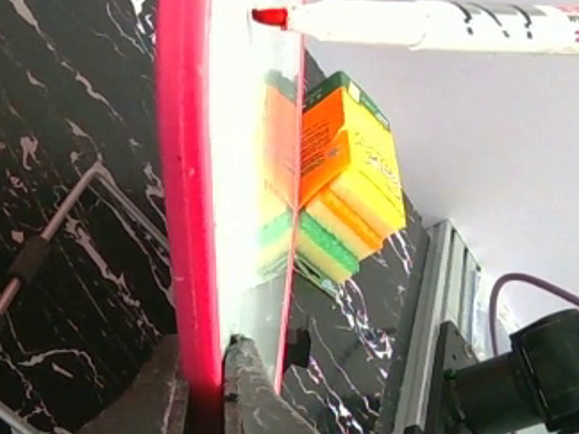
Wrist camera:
Query: How far off is the spot at pixel x=390, y=261 from whoever took this picture?
A. 1.437 meters
B. 0.664 meters
C. 3.109 meters
Result: B
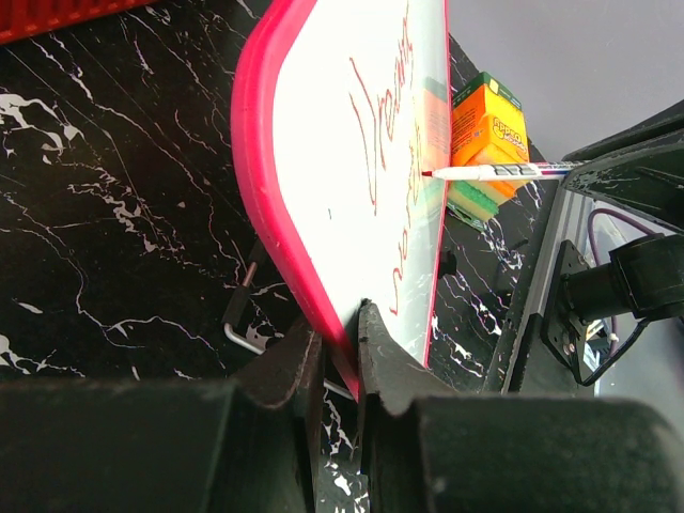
Query: How far off is the spot at pixel x=552, y=31 from whoever took this picture?
A. 0.281 meters
B. 0.191 meters
C. 0.613 meters
D. 0.415 meters
Result: C
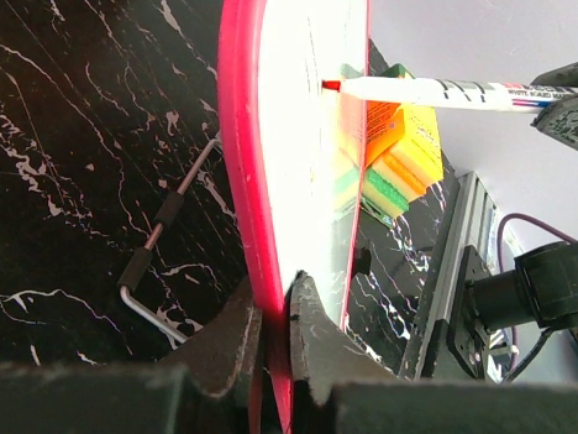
Query: How far off is the spot at pixel x=574, y=413 from whoever took this picture?
A. 0.016 meters
B. 0.065 meters
C. 0.033 meters
Result: C
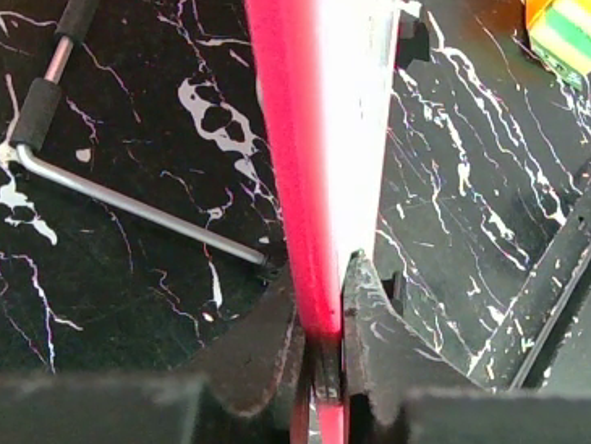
Query: How far off is the spot at pixel x=426, y=2 from whoever took this picture?
A. 0.700 meters
B. 0.216 meters
C. 0.389 meters
Result: C
